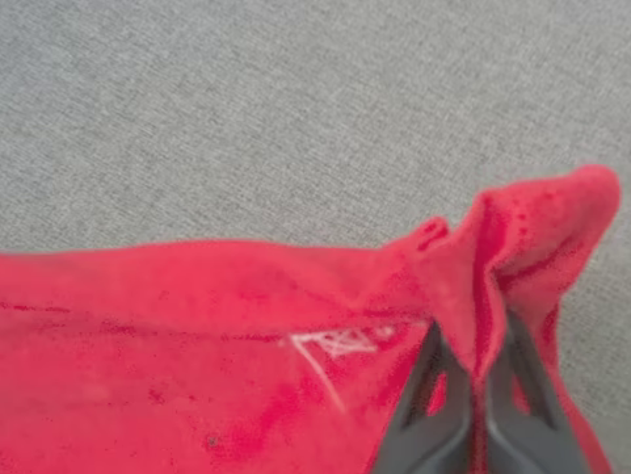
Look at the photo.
The range from the camera to point 339,50 is 274 mm.
The z-distance from the camera to point 509,104 is 249 mm.
Going straight from point 278,137 to point 339,50 covers 45 mm.
The segment joining point 159,128 and point 596,324 has a length of 185 mm.
